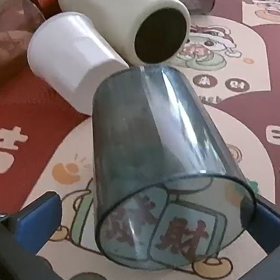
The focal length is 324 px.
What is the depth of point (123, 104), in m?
0.149
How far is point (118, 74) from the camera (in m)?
0.170
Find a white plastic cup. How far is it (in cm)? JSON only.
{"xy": [74, 60], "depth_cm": 21.8}
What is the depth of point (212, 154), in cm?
12.5
